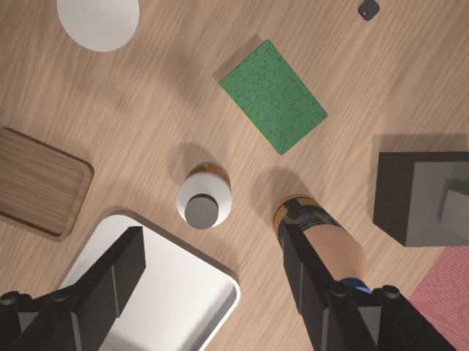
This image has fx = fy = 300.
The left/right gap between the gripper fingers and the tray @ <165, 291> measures 8 centimeters left.
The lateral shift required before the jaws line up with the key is 16 centimeters right.
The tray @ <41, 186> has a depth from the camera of 37 centimeters.
